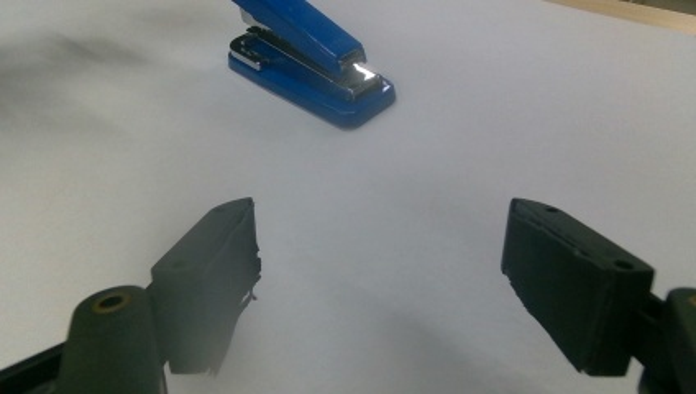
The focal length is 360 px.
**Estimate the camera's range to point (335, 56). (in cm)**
20.8

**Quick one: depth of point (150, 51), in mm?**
297

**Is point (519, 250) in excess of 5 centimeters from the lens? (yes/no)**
Yes.

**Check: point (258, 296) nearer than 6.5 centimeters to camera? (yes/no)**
No.

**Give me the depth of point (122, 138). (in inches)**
8.8

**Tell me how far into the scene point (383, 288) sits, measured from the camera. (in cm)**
14.9

